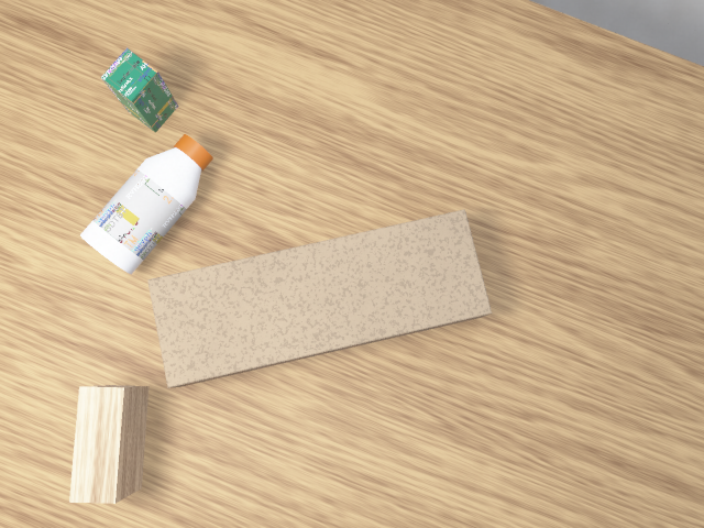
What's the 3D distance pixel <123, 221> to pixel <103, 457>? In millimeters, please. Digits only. 173
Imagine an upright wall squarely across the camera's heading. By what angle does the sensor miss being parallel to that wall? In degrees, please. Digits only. 81
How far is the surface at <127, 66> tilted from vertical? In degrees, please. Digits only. 90
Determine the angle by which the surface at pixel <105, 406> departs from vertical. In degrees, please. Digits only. 90
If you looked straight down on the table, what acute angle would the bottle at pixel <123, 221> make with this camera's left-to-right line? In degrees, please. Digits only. 52
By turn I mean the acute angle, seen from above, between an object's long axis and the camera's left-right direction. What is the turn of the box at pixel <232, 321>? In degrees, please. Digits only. 13
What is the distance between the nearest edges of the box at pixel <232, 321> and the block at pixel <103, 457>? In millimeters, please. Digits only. 24
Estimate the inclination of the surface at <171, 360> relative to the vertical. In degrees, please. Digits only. 90
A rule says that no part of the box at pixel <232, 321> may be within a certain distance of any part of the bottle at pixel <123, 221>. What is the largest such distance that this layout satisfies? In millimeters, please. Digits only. 19
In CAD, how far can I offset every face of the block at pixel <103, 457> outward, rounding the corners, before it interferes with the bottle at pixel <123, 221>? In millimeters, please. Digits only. 87
